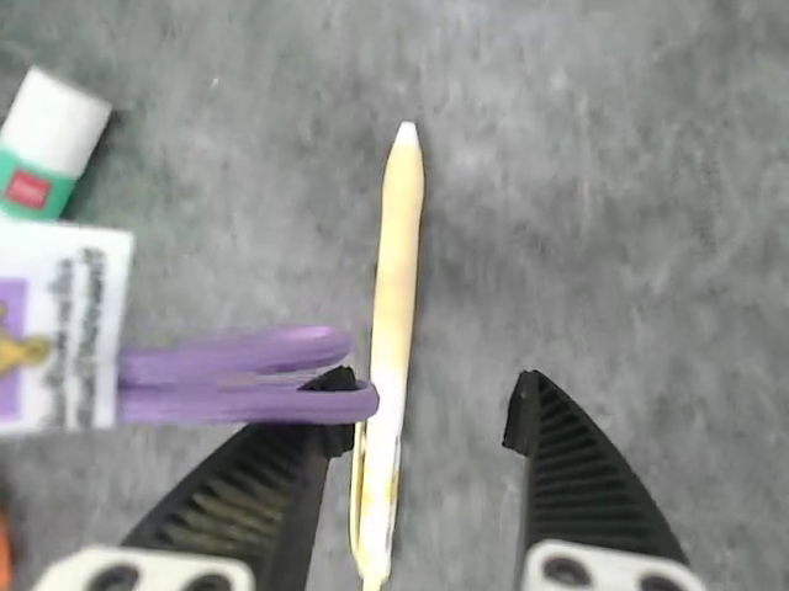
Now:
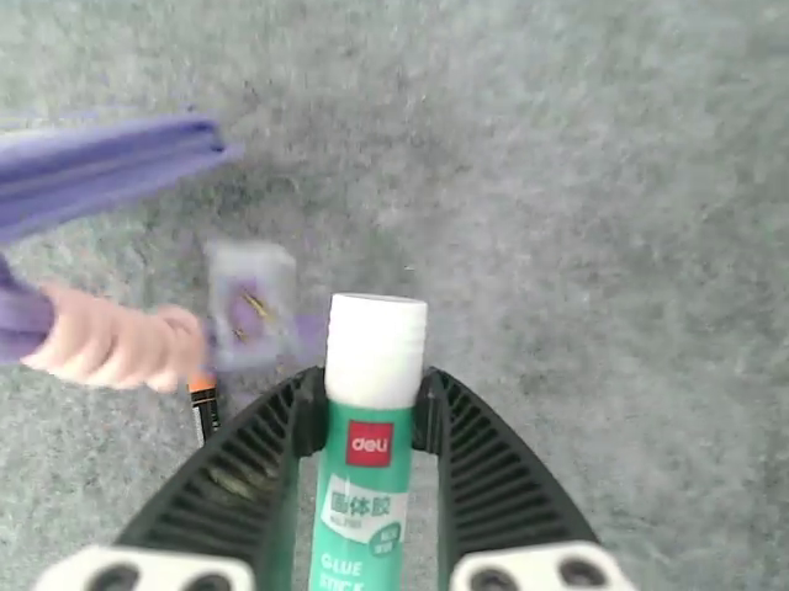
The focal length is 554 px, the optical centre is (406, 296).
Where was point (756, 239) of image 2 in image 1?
[712, 100]
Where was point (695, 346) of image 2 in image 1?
[602, 240]
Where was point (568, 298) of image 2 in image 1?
[450, 155]
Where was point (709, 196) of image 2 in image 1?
[666, 26]
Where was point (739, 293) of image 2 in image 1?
[672, 174]
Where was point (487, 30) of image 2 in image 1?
out of view
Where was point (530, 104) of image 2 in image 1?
out of view
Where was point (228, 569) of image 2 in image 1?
on the gripper
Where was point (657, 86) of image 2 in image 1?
out of view
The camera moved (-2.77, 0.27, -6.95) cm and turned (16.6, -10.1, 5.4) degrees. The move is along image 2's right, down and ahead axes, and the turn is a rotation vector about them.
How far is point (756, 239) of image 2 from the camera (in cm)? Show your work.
In image 1: (712, 100)
Lens distortion: small
With the camera's turn undone = (712, 100) rotated by (-16.6, 10.1, -5.4) degrees = (813, 223)
Parallax in x = 813 − 756 = 57 px
Pixels from centre = 813 − 406 = 407 px
Depth = (focal length × move right − pixels from centre × move ahead) / parallax = (554 × (-2.77) − 407 × (-6.95)) / 57 = (-1534.58 − (-2828.65)) / 57 = 1294.07 / 57 = 22.7 cm
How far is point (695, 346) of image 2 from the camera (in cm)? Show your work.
In image 1: (602, 240)
Lens distortion: small
With the camera's turn undone = (602, 240) rotated by (-16.6, 10.1, -5.4) degrees = (724, 379)
Parallax in y = 379 − 346 = 33 px
Pixels from centre = 379 − 296 = 83 px
Depth = (focal length × move down − pixels from centre × move ahead) / parallax = (554 × 0.27 − 83 × (-6.95)) / 33 = (149.58 − (-576.85)) / 33 = 726.43 / 33 = 22.0 cm
